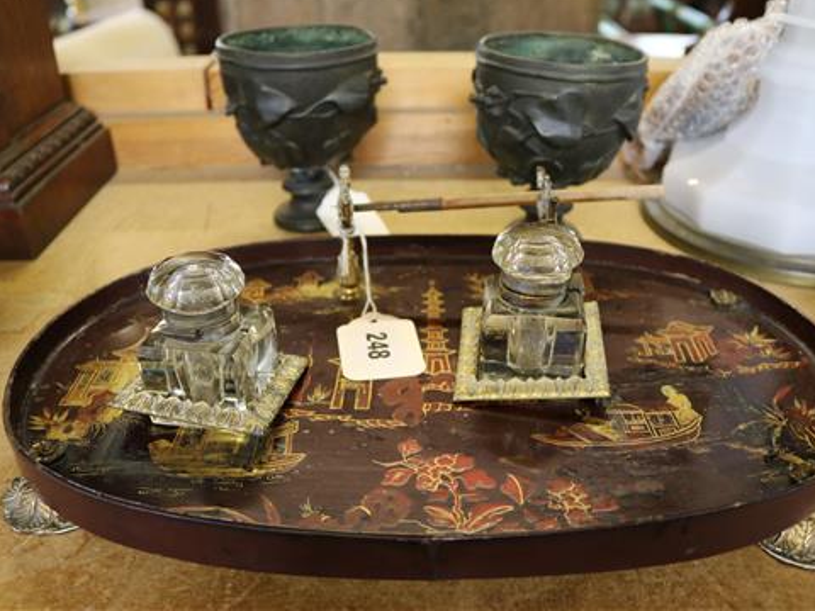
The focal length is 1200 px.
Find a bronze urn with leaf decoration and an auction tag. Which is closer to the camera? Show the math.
Bronze urn with leaf decoration: pixel (301, 104), depth ≈ 67.7 cm
Auction tag: pixel (379, 348), depth ≈ 55.6 cm
Comparison: 55.6 < 67.7
Answer: auction tag
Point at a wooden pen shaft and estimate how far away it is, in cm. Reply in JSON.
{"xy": [518, 199], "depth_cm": 58.4}
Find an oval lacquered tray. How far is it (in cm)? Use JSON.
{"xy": [440, 460], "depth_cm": 48.7}
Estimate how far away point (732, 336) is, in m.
0.570
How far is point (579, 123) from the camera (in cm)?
64.4
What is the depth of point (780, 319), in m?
0.578
